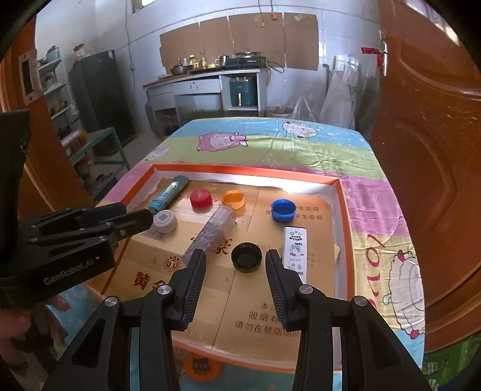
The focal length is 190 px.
Depth check: is the shallow orange-rimmed cardboard tray at column 236, row 327 closer to or farther from the camera than the red cap at column 201, row 198 is? Answer closer or farther. Closer.
Which way, left or right, should the red cap at column 201, row 198 be dragged across the image to reach the blue cap at column 283, row 209? Right.
Fingers open to 51 millimeters. Is the blue cap at column 283, row 209 narrow enough for them? Reply YES or NO. YES.
Is the red cap at column 201, row 198 narrow enough for a 60 millimeters grip? Reply YES or NO. YES.
